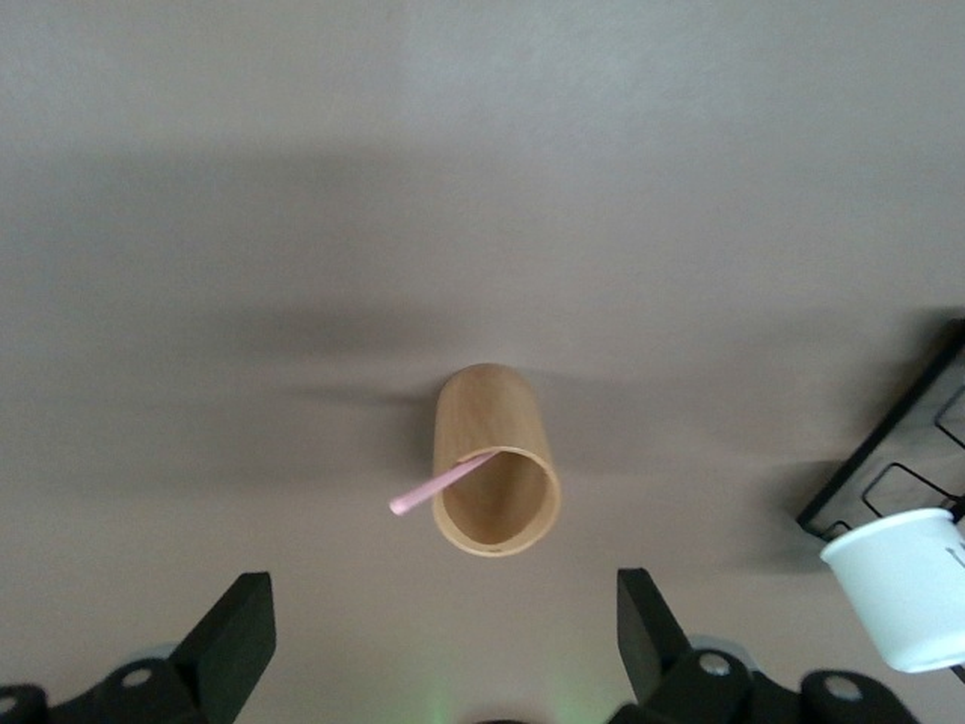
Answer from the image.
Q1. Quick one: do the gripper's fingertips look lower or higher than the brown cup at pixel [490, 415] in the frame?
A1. lower

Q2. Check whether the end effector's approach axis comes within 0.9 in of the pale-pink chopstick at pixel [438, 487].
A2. nope

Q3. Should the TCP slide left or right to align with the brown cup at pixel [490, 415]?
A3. right

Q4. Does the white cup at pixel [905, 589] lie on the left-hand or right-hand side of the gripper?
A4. right

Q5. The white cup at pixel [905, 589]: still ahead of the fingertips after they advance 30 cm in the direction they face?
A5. nope

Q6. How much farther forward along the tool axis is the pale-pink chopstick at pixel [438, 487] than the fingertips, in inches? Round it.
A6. 7

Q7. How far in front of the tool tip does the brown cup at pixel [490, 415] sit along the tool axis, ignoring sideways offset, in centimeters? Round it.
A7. 22

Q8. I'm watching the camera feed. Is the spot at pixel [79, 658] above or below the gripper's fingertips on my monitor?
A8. below

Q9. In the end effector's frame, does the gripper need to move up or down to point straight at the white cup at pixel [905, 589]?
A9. down

